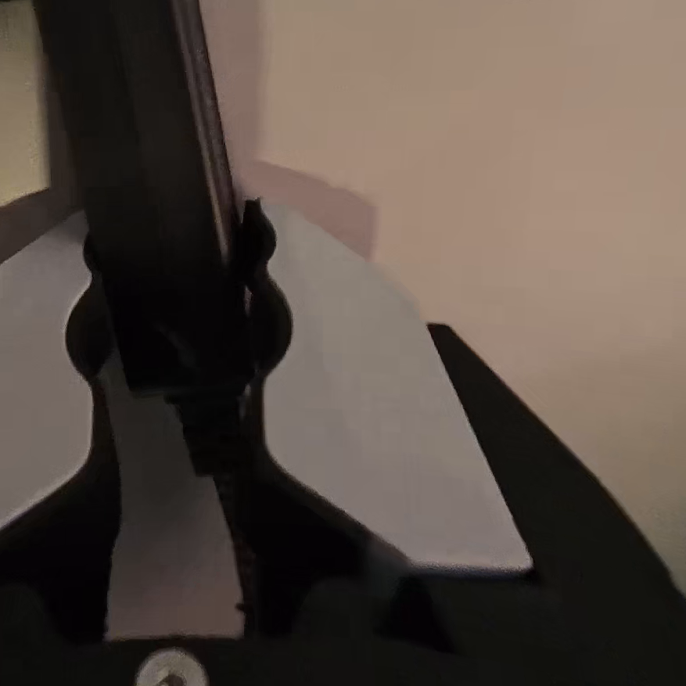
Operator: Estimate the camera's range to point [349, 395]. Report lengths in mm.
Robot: ~88 millimetres.
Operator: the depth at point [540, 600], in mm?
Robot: ~71 millimetres.
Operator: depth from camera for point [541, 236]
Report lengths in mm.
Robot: ~174 millimetres.
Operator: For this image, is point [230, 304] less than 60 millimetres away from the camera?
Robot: No.
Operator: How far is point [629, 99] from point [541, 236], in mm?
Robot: ~38 millimetres.
